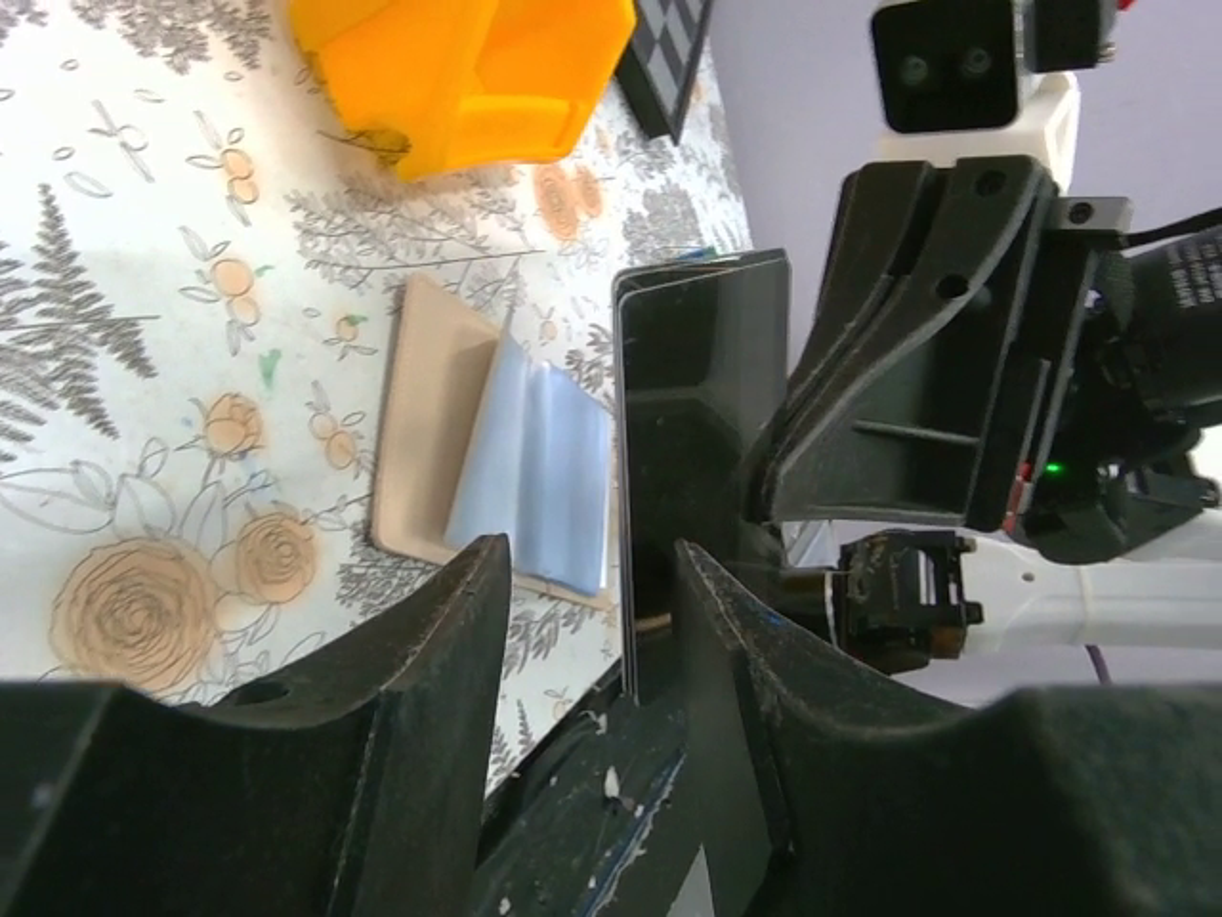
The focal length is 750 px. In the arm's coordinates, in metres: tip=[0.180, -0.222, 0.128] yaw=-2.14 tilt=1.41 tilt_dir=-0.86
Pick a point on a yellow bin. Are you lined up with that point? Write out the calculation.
Yellow bin: at (388, 58)
Spot straight below the gripper: (587, 556)
Gap right in the image ≈ -0.005 m
Gap up in the image ≈ 0.171 m
Image right, in the arm's axes = (cos(yaw), sin(yaw)) = (cos(-2.14), sin(-2.14)) = (-0.539, -0.842)
Image up, in the arm's axes = (-sin(yaw), cos(yaw)) = (0.842, -0.539)
Move = gap right × image right + gap up × image up = -0.005 × (-0.539, -0.842) + 0.171 × (0.842, -0.539) = (0.147, -0.088) m
Goal = tip + move = (0.180, -0.222) + (0.147, -0.088) = (0.327, -0.310) m
Length of the move = √(0.147² + (-0.088)²) = 0.171 m
Lined up (within 0.02 m)? 0.171 ≥ 0.02, so no
